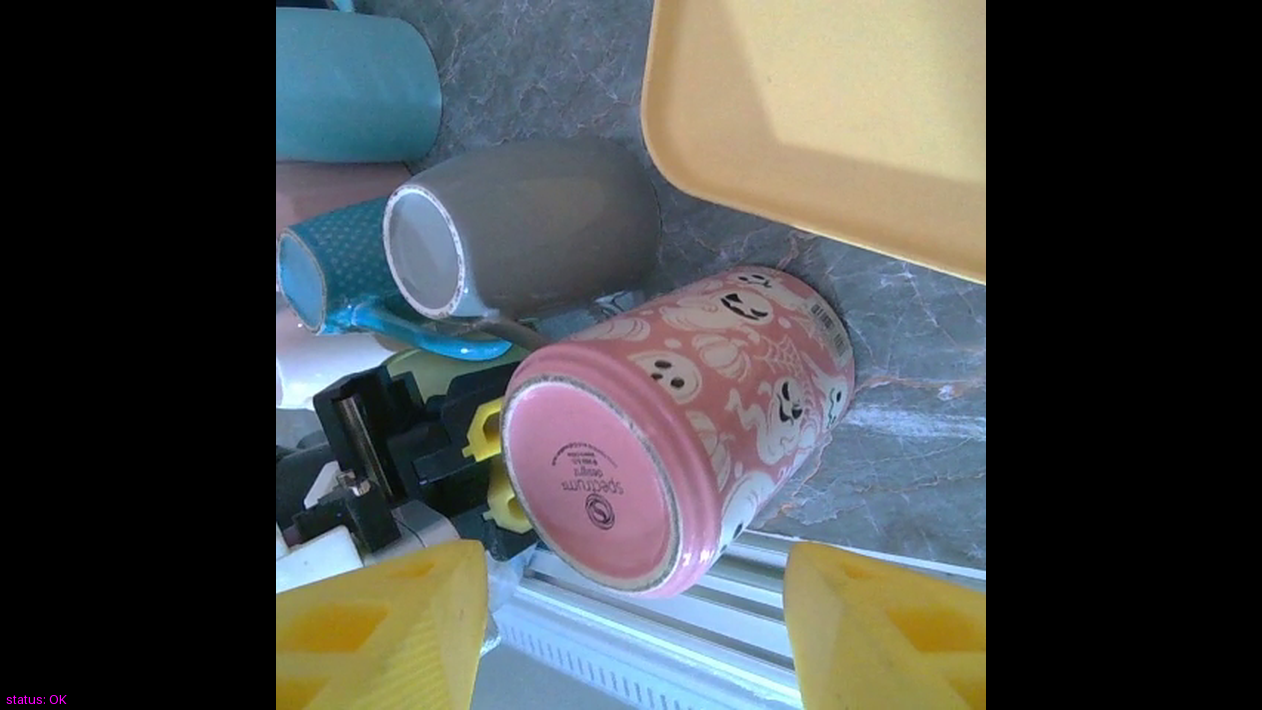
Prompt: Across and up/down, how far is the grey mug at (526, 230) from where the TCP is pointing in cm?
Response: left: 4, then up: 2

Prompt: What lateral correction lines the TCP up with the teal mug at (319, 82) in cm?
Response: left: 16

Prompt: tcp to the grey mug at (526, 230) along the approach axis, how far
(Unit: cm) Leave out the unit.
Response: 15

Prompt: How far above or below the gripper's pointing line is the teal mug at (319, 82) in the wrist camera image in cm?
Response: up: 7

